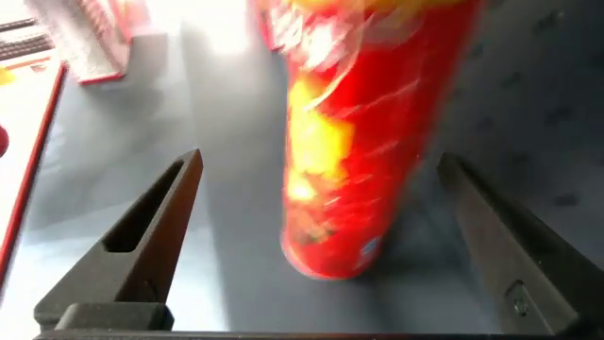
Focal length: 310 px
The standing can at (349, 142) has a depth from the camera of 4.4 in.
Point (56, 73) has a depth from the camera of 13.4 in.
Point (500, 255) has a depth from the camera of 3.3 in.
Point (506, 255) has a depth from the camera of 3.3 in.
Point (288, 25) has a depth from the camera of 3.7 in.
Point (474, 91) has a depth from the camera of 6.5 in.
